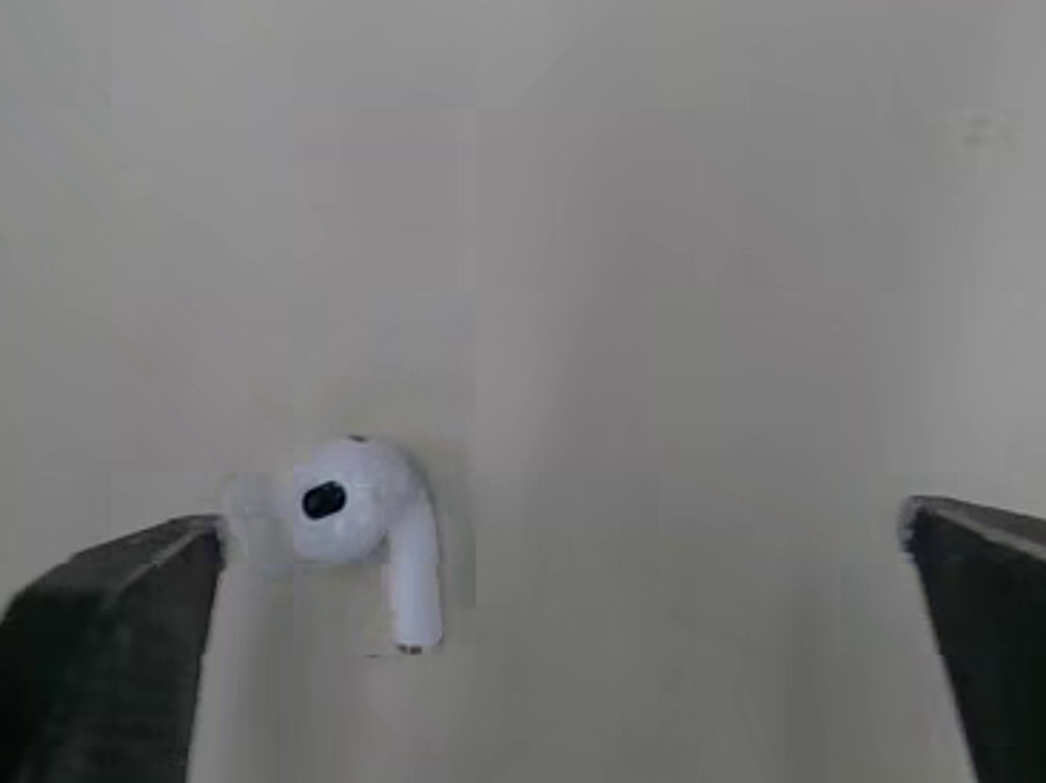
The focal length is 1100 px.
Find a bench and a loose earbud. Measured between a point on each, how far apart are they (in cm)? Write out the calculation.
Bench: at (705, 86), depth ≈ 12.2 cm
Loose earbud: at (349, 522), depth ≈ 12.1 cm
Difference in the image plane ≈ 6.3 cm
Depth difference = 12.2 - 12.1 = 0.1 cm
Straight-line distance = sqrt(difference in the image plane^2 + depth difference^2) = sqrt(6.3^2 + 0.1^2) = 6.3 cm
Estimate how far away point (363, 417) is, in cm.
12.7
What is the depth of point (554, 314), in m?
0.12
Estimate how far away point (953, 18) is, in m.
0.12
